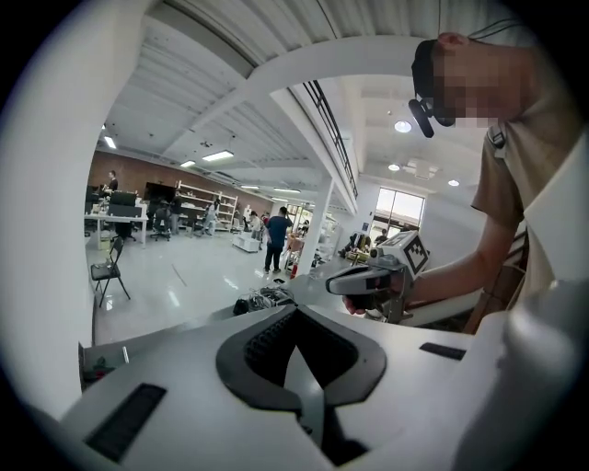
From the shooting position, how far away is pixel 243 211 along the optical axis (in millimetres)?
6020

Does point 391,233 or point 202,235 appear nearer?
point 202,235

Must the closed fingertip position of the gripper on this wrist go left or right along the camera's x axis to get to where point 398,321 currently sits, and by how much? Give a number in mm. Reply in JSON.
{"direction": "right", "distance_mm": 185}

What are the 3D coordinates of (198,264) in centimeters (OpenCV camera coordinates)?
(-222.9, 62.9, 286.0)

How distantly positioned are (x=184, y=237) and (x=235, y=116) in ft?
14.429

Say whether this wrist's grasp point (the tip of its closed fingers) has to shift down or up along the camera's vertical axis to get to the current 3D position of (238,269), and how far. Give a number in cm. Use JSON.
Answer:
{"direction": "down", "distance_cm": 72.8}

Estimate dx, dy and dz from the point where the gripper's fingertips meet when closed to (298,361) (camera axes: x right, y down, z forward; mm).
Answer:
(37, 1079, 918)

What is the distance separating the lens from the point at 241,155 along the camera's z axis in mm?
3349

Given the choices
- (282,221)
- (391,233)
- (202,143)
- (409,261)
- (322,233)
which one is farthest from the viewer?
(391,233)

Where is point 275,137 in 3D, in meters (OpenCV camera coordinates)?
(-0.344, -1.907, 2.302)

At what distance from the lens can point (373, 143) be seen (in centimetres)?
524.8

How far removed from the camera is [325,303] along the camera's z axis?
2.196 meters

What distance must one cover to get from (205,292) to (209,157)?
2.994m

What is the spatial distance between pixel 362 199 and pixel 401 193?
2418mm

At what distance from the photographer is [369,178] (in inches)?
273.22

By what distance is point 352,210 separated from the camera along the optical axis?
619.9cm

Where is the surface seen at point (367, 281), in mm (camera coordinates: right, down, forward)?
(118, 71, 201)

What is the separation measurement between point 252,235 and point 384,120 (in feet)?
21.756

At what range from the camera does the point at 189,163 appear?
354.0 cm

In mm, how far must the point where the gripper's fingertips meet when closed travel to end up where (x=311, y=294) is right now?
2498

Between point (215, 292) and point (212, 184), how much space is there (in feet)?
16.354

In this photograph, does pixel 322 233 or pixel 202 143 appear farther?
pixel 322 233

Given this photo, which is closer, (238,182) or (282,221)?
(282,221)

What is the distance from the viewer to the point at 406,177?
5900 millimetres

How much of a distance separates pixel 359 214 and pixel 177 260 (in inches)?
323.04

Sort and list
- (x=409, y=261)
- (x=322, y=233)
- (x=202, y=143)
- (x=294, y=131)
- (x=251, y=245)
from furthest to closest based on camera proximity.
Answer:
1. (x=251, y=245)
2. (x=322, y=233)
3. (x=202, y=143)
4. (x=294, y=131)
5. (x=409, y=261)

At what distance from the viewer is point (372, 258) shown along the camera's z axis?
0.258 m
